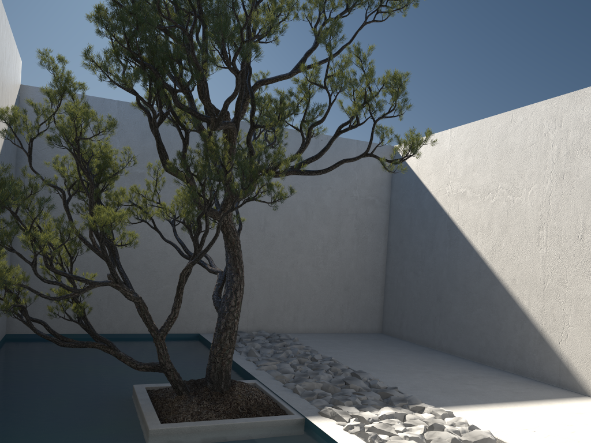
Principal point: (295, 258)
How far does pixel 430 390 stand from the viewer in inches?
170

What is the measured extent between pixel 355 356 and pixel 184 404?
264 cm

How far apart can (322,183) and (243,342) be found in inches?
100

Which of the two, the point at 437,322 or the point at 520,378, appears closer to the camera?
the point at 520,378

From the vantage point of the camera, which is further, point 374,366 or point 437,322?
point 437,322

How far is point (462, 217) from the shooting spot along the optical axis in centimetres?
605

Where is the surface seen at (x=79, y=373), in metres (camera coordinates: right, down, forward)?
(-1.84, 0.98, 4.34)

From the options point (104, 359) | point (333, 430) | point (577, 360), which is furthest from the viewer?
point (104, 359)

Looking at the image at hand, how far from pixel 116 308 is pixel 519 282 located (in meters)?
4.51

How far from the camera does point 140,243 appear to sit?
20.2 ft

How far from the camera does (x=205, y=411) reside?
130 inches

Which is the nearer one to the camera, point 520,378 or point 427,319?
point 520,378

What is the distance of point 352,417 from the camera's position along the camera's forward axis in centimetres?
343

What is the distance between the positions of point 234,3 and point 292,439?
2.40 metres

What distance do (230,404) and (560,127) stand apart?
13.1 feet

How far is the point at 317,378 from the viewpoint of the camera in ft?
14.5

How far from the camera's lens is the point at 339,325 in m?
7.23

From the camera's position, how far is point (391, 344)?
257 inches

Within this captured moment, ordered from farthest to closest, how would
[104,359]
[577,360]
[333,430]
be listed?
[104,359], [577,360], [333,430]

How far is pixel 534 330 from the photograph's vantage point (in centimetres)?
501

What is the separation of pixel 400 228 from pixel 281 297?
6.43 feet

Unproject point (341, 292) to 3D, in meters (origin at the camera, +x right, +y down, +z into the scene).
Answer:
(0.65, 0.48, 7.23)

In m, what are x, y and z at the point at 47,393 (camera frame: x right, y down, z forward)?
(-1.81, 0.98, 3.73)
